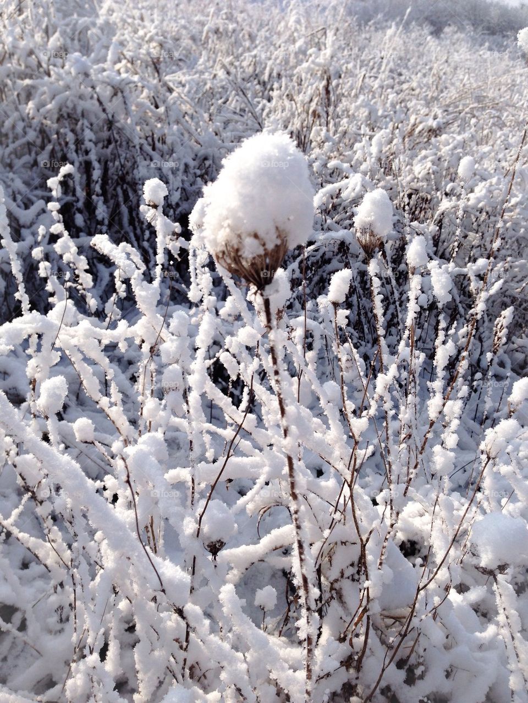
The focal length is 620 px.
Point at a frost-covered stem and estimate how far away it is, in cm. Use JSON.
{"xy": [381, 355], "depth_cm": 62.1}
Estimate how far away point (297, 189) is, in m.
0.302
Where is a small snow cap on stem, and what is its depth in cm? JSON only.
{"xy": [256, 208], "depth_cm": 29.3}
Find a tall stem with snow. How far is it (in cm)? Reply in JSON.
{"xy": [295, 500], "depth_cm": 34.1}
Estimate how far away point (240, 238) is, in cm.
29.6
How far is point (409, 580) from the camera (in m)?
0.597
